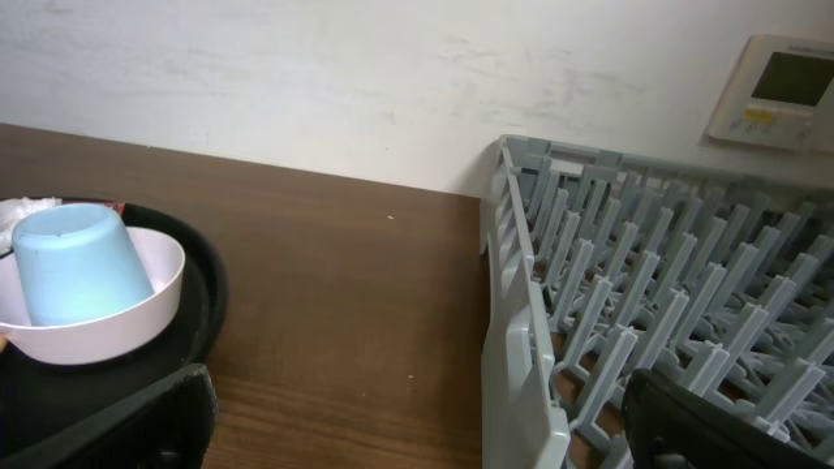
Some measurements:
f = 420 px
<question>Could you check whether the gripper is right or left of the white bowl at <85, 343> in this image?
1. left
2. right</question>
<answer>2</answer>
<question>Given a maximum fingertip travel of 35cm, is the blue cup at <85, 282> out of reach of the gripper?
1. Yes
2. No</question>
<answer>2</answer>
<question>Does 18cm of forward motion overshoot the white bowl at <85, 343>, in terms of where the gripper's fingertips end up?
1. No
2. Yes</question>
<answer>2</answer>
